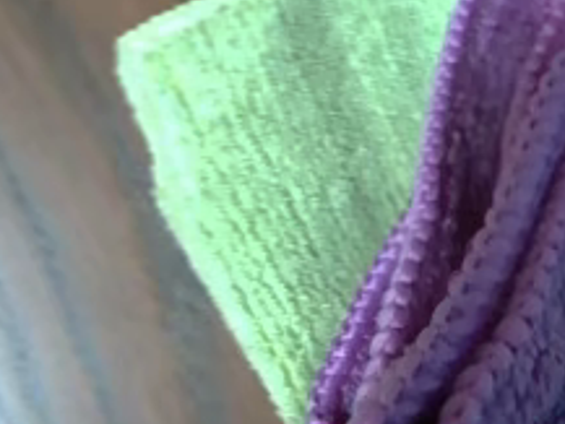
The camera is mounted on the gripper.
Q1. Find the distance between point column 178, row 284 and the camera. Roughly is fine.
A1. ~20 centimeters

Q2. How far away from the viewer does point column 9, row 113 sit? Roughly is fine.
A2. ~20 centimeters

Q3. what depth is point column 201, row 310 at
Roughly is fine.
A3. ~20 centimeters

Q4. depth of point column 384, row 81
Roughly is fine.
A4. ~18 centimeters

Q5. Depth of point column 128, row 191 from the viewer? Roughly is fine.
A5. ~20 centimeters

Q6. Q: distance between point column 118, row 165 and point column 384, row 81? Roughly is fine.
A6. ~6 centimeters

